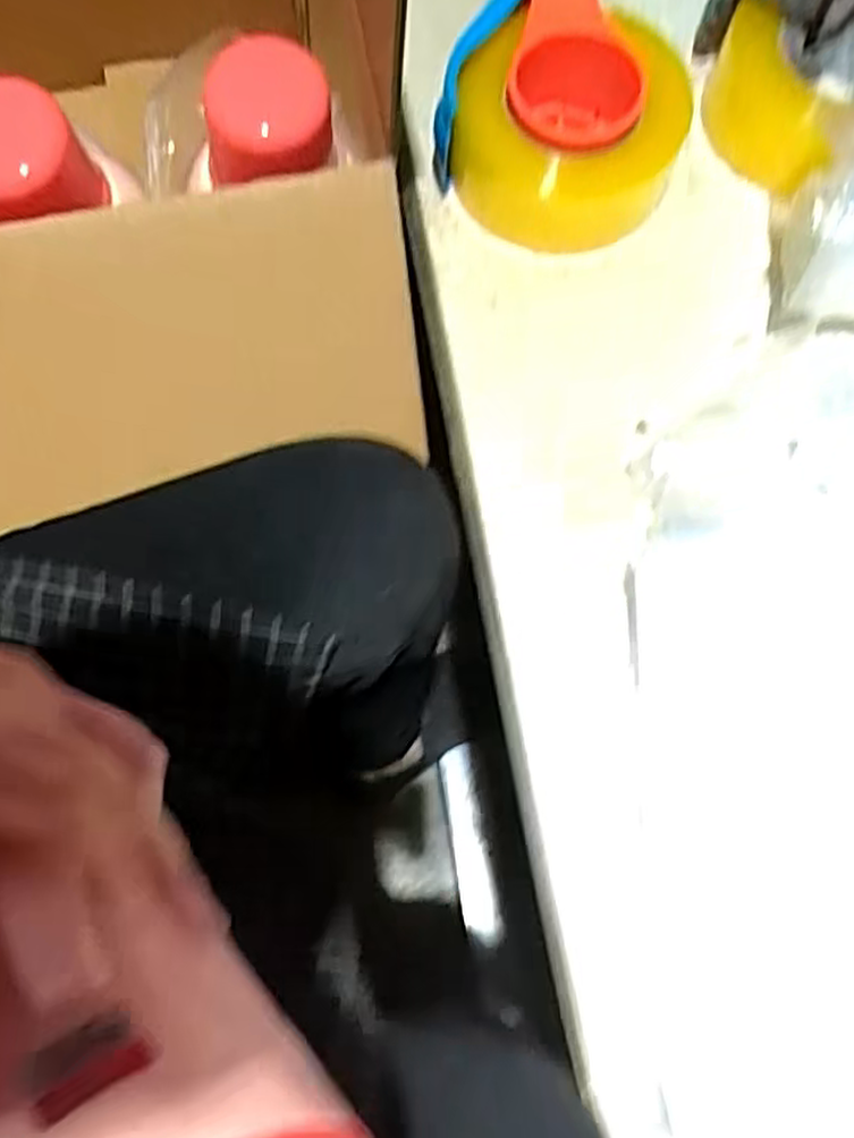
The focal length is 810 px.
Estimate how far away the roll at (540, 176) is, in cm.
46.5
